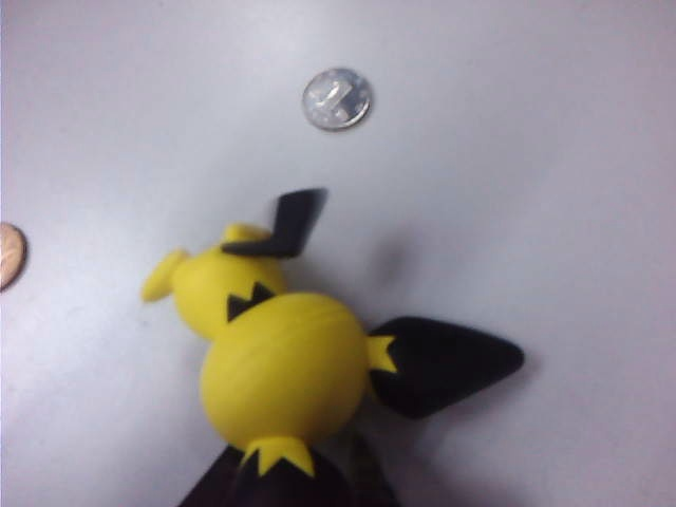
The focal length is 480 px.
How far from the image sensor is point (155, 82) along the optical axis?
141mm

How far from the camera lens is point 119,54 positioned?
0.481 ft

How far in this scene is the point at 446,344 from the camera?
0.096 metres

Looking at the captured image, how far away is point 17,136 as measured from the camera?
0.144m

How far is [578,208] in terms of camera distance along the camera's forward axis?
0.368 feet

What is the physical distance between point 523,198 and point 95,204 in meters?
0.113

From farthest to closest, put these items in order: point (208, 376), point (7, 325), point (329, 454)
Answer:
point (7, 325) → point (329, 454) → point (208, 376)

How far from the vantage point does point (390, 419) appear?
0.346 ft

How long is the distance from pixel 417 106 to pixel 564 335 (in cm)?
6.7

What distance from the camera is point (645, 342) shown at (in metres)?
0.102

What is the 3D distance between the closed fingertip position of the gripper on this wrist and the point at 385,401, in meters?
0.019

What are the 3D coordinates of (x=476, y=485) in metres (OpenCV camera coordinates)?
(0.027, 0.048, 0.099)

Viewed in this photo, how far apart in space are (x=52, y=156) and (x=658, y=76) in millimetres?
164

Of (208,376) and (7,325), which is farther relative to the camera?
(7,325)

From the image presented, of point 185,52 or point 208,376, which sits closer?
point 208,376

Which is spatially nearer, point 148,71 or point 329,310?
point 329,310

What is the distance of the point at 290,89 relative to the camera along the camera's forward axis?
0.439 feet

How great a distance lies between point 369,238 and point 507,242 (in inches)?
1.28

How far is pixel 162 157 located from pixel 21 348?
6.1cm

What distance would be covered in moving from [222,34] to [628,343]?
0.134m

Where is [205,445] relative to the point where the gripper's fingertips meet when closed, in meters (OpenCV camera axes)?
(-0.023, 0.007, 0.014)

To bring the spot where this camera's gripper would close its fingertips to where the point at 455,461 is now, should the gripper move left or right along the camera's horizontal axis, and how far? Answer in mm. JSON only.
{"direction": "right", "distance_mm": 32}

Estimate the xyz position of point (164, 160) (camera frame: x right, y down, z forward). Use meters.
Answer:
(-0.050, -0.025, 0.133)

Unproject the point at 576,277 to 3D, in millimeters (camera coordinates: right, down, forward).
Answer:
(52, 6, 108)

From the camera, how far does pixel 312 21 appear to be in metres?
0.139

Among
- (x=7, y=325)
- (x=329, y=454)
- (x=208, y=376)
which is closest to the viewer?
(x=208, y=376)
